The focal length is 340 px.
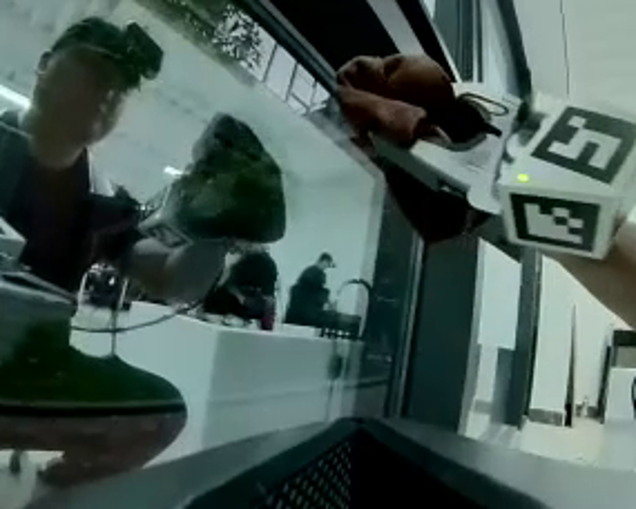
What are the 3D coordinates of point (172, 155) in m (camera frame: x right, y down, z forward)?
(-0.121, -0.082, 0.269)

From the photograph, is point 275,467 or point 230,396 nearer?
point 275,467

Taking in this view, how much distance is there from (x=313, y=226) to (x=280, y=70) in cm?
18.1

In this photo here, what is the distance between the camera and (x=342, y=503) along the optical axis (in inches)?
3.59

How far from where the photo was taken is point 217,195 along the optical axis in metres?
0.304

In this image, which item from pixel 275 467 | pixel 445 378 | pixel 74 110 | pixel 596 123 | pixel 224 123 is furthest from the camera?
pixel 445 378

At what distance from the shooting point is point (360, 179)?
0.465m

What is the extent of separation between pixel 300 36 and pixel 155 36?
147 millimetres

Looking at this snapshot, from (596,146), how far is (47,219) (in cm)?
34.3

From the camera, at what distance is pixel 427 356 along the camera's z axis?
0.522 metres

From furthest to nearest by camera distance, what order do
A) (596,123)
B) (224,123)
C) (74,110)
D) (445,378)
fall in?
(445,378)
(224,123)
(74,110)
(596,123)

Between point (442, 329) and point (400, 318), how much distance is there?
0.074 meters

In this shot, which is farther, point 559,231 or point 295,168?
point 295,168

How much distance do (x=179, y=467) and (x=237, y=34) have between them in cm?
35.2

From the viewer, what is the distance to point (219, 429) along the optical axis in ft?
0.999

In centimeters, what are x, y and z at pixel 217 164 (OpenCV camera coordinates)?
(-9.3, -8.2, 30.2)

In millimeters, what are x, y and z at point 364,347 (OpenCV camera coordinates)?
(69, 139, 490)

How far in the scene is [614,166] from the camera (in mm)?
134

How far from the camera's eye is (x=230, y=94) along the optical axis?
1.001 feet

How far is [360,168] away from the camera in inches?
18.24

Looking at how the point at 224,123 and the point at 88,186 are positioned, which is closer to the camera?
the point at 88,186

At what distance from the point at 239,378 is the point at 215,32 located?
332 millimetres

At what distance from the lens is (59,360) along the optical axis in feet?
0.672
